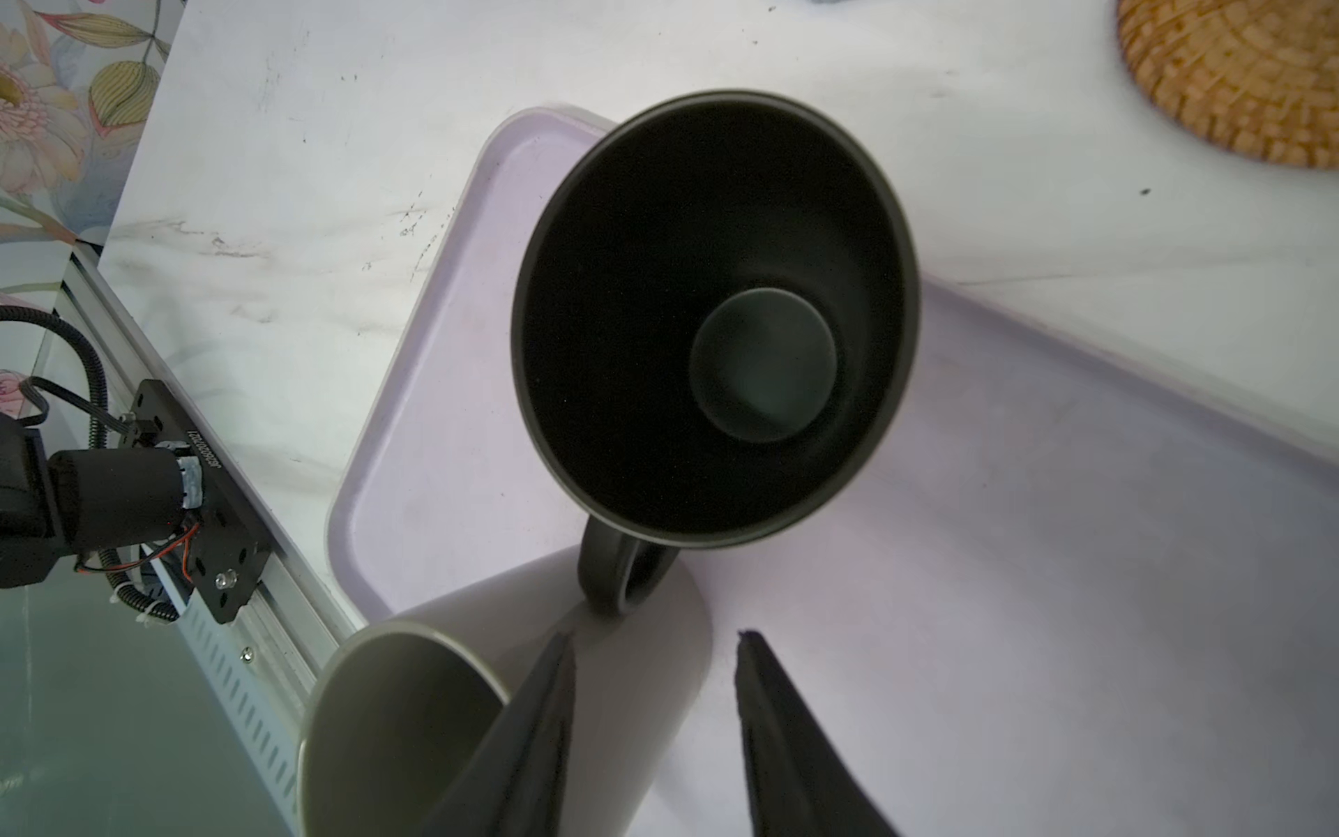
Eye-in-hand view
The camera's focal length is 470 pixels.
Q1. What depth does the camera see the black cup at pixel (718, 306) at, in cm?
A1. It's 18.6 cm away.

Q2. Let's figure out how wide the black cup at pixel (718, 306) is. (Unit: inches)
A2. I'd estimate 3.4 in.

